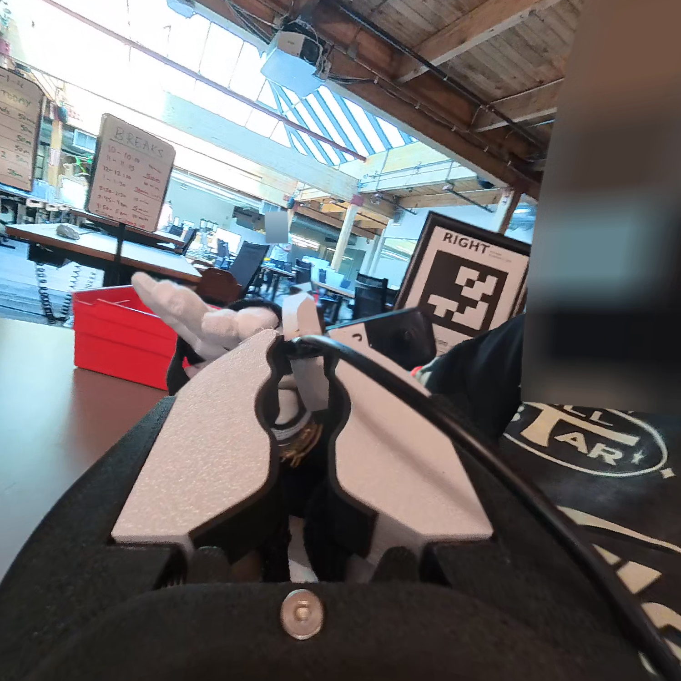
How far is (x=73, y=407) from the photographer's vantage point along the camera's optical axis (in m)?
0.368

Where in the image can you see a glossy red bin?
[119, 336]

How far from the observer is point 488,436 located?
1.323ft

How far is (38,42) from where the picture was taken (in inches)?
179.03

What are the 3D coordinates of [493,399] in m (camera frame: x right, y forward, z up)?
(0.164, 0.414, -0.067)

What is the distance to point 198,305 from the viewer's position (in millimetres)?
177

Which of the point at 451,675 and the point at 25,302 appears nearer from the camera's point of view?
the point at 451,675

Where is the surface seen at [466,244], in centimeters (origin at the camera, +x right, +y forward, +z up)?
(25.2, 79.1, 19.1)

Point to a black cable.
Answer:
(460,435)

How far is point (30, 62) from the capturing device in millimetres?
4647

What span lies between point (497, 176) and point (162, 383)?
5797mm

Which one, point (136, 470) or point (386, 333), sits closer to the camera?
point (136, 470)

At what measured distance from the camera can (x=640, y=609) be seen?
53mm

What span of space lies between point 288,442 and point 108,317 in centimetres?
33.4

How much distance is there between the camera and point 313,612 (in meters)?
0.049

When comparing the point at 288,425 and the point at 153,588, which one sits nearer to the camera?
the point at 153,588

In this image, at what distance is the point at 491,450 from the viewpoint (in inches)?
3.02

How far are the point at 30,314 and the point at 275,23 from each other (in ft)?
11.542

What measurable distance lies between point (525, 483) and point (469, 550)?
0.062ft
